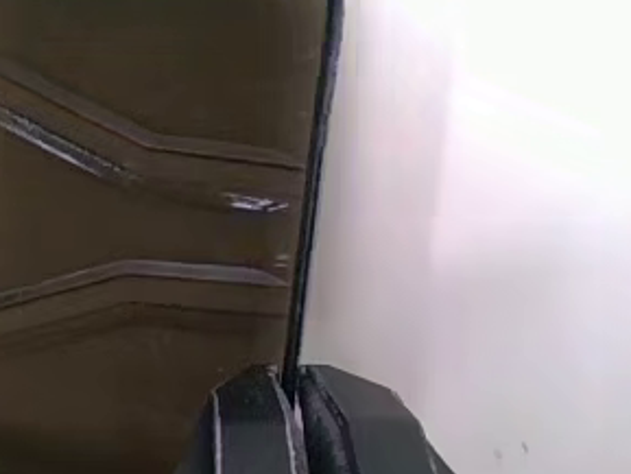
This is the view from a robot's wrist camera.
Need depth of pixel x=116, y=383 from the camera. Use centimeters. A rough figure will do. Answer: 11 centimetres
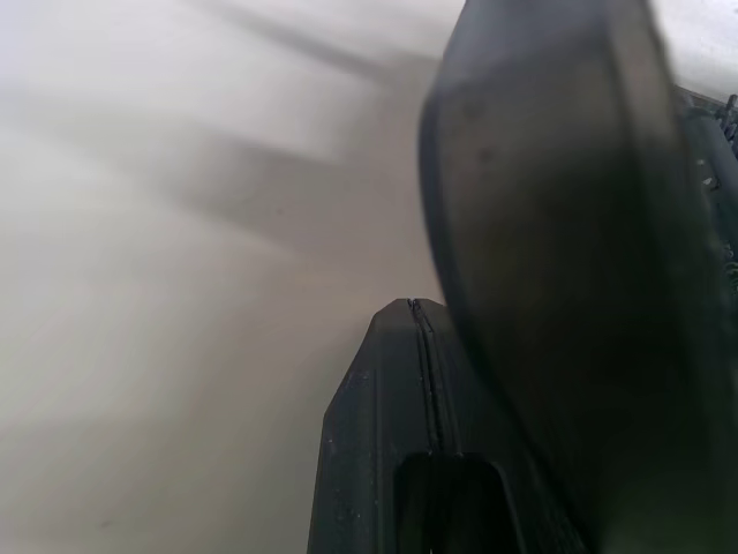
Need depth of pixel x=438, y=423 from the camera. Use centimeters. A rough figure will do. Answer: 6 centimetres
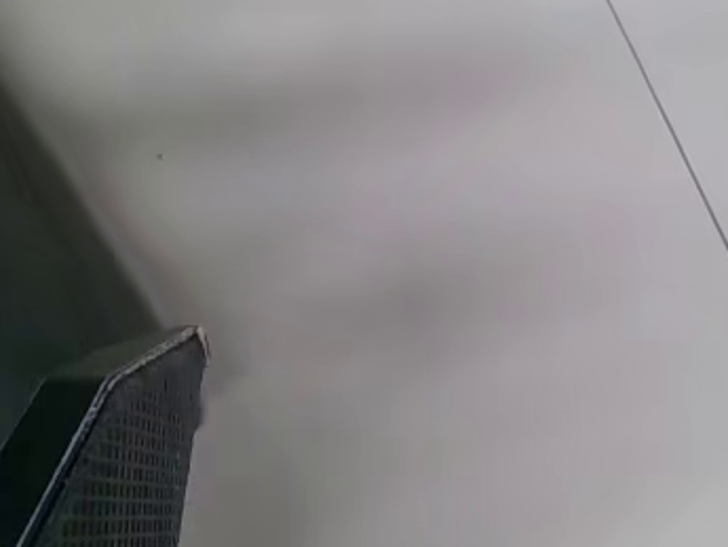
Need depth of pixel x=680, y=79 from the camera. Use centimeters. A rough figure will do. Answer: 35 centimetres
